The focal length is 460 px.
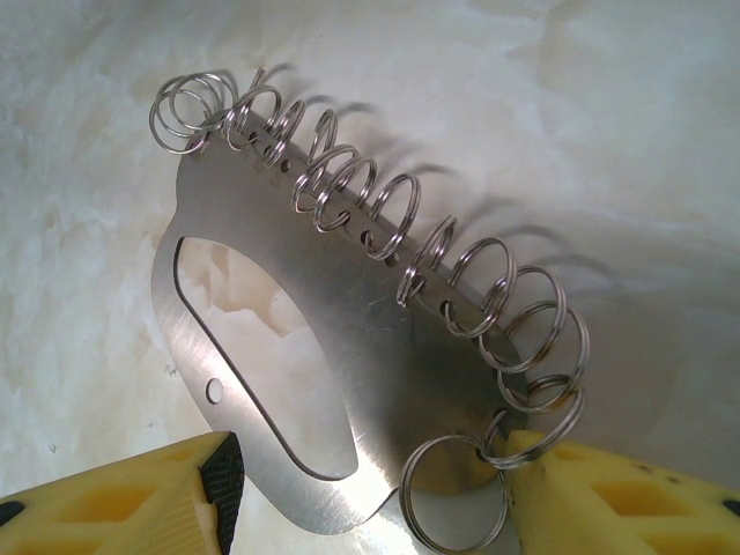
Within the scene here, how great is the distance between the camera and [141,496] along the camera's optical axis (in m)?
0.069

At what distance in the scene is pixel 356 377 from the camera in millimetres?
118

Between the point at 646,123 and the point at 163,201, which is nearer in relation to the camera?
the point at 646,123

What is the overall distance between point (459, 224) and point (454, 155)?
0.018m

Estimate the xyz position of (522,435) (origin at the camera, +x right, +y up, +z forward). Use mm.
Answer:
(29, -29, 86)

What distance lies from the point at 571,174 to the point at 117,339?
170 millimetres

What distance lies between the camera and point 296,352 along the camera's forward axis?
0.130 m

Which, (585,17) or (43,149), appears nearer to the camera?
(585,17)

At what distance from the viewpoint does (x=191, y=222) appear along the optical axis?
0.537 feet

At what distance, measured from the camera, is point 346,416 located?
118 mm

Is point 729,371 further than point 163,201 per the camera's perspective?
No

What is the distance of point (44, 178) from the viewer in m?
0.236

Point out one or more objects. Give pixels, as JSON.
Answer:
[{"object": "keyring", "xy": [412, 287]}]

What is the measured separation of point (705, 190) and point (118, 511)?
0.117 meters

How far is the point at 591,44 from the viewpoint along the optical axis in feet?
0.329

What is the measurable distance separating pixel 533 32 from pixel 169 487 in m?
0.121

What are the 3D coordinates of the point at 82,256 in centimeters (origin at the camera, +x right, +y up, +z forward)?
(-12.9, 1.2, 20.2)

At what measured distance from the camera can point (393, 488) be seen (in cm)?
10.8
